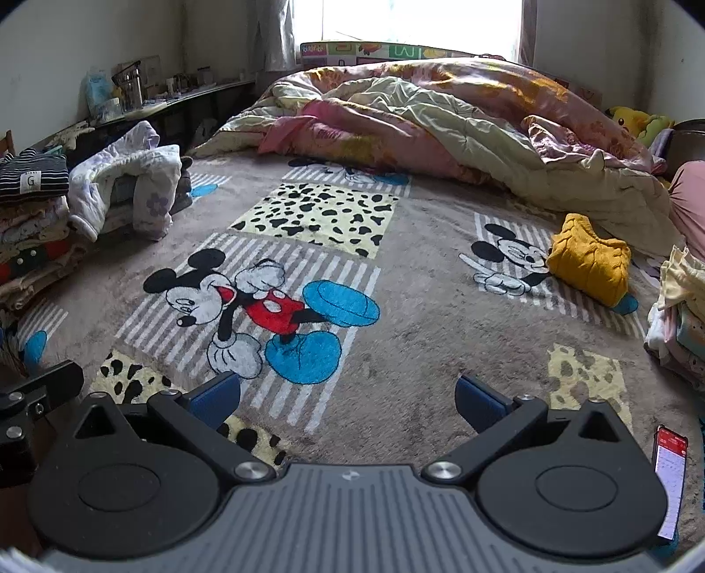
- closer: pixel x=479, y=238 or pixel x=373, y=324: Pixel x=373, y=324.
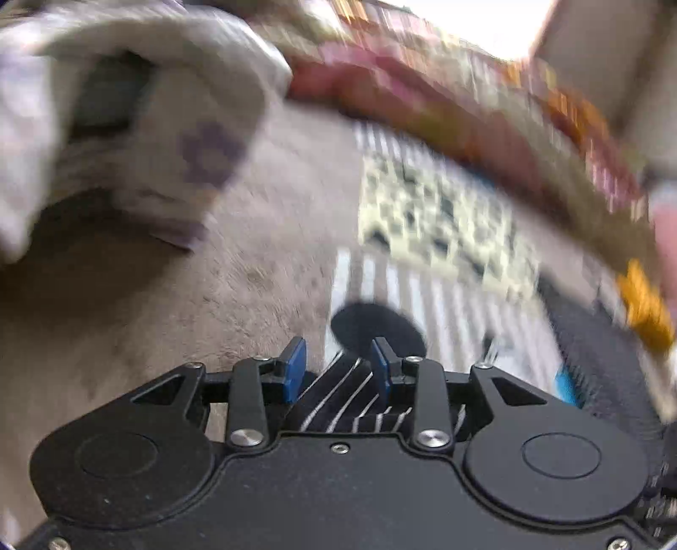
- closer: pixel x=485, y=197 or pixel x=238, y=243: Pixel x=238, y=243.
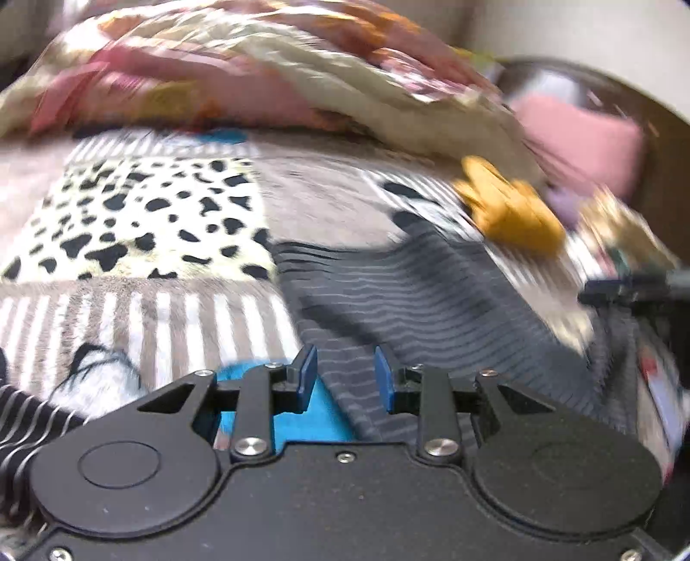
- closer: pixel x=309, y=193 or pixel x=346, y=58: Pixel x=309, y=193.
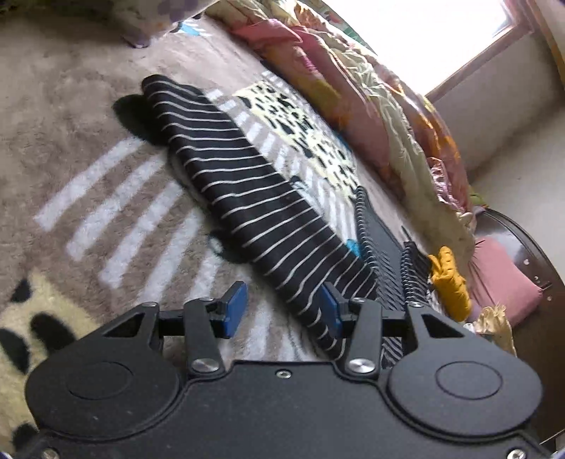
- closer: pixel x=472, y=50 or pixel x=105, y=114: Pixel x=105, y=114.
